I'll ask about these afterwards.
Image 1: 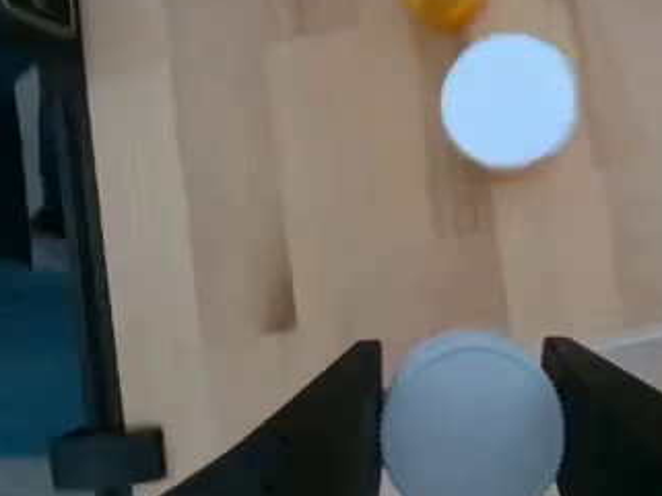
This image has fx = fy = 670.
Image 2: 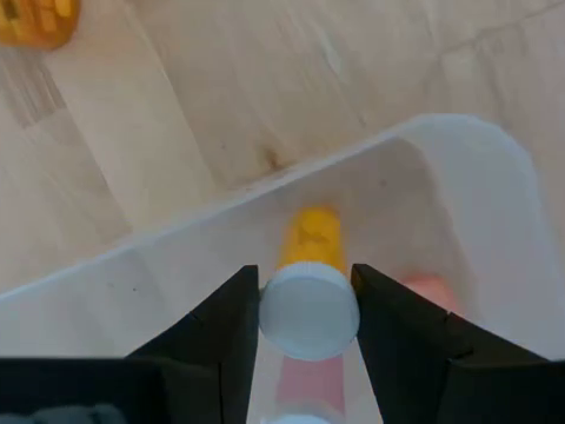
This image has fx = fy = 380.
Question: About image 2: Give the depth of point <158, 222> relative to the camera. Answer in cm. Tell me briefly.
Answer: Looks like 16.5 cm.

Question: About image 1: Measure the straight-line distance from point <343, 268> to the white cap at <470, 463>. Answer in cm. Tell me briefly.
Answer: Approximately 21.3 cm.

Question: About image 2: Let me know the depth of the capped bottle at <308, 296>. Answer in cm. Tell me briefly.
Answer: Around 9.4 cm.

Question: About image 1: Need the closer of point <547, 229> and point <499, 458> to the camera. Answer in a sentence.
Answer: That would be point <499, 458>.

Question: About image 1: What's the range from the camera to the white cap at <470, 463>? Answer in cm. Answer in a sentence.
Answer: The camera is 8.7 cm from the white cap at <470, 463>.

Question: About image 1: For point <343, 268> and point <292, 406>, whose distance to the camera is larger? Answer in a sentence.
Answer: Point <343, 268>, it's more distant.

